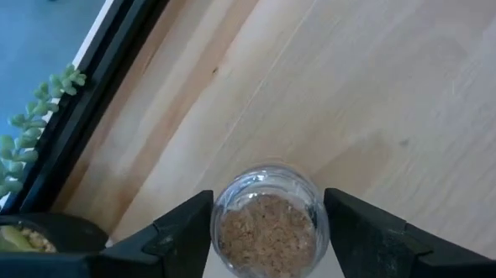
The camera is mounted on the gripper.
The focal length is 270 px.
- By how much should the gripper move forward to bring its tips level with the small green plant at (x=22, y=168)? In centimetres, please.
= 7.5
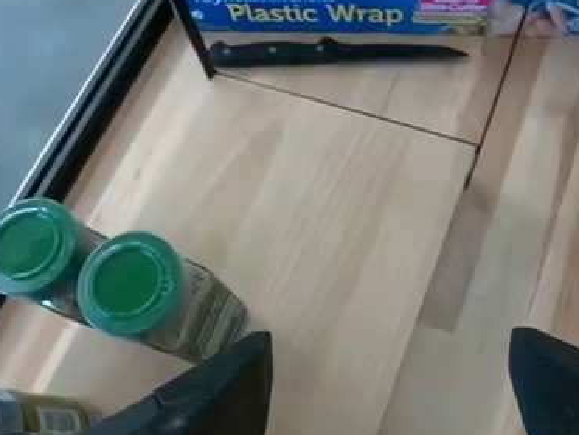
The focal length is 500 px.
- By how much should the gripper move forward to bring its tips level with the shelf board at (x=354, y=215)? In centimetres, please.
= 21.9
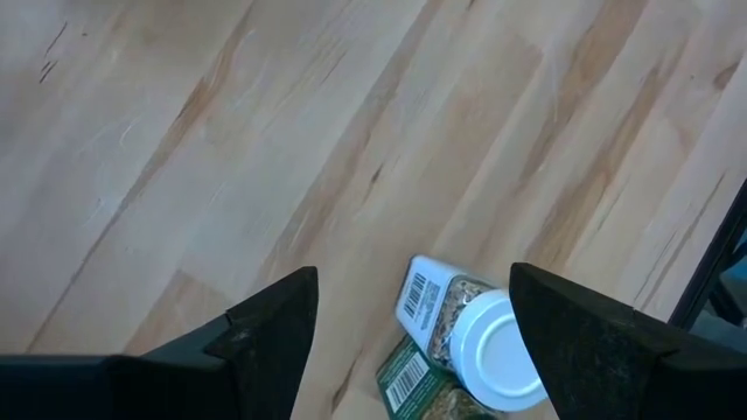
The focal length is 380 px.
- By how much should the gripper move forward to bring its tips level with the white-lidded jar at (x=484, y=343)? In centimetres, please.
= 2.2
